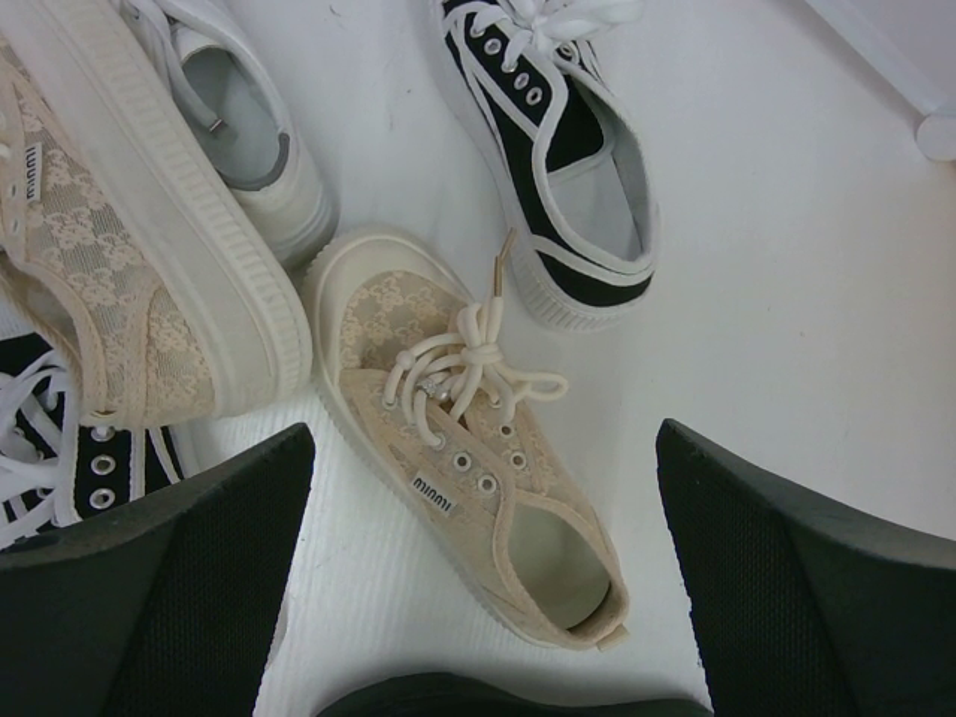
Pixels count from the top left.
The white sneaker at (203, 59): which way does the black-and-white shoe at (516, 63) have to move to get there, right or left? left
Ignoring horizontal offset, is the black-and-white shoe at (516, 63) down or up from the beige shoe at (423, 395) in the frame? up
How far should the white sneaker at (203, 59) move left/right, up/down and forward/back, in the camera's frame, to reach where the beige shoe at (423, 395) is? Answer in meters. right: 0.109 m / down: 0.166 m / back: 0.004 m
Would the gripper fingertips overshoot the black-and-white shoe at (516, 63) given a forward move of 0.4 m? Reply YES or NO. YES
